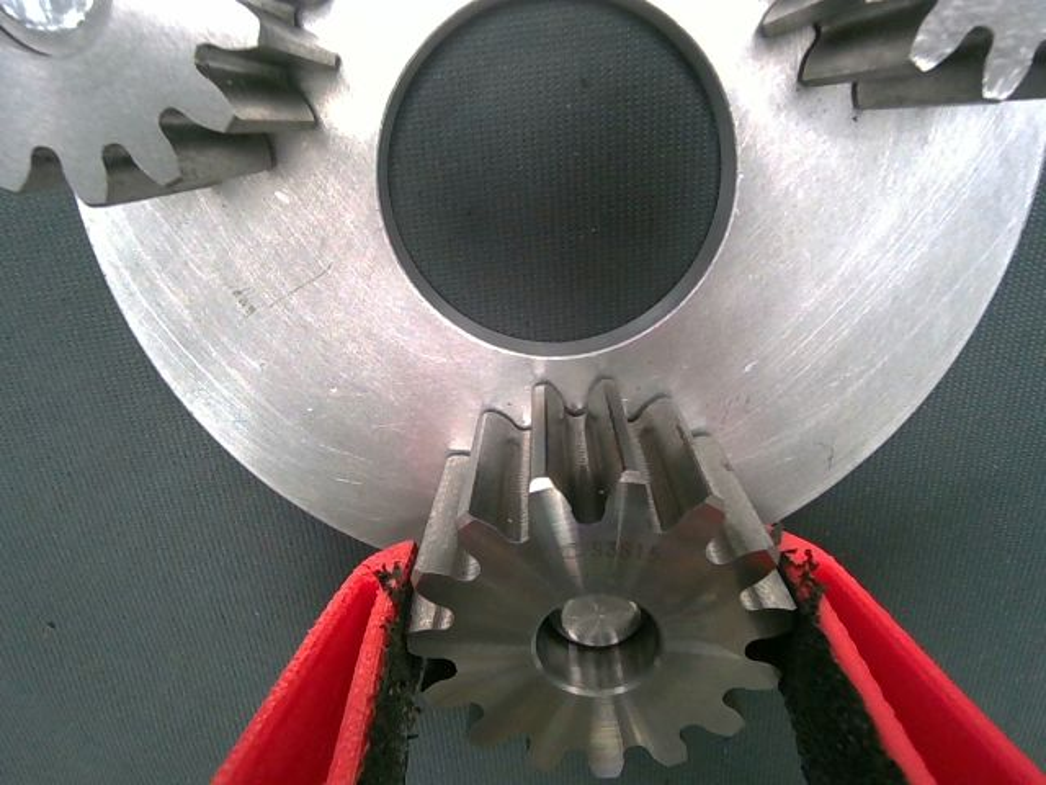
Would you say the larger gear at (x=597, y=630) is wider than 3 cm?
Yes.
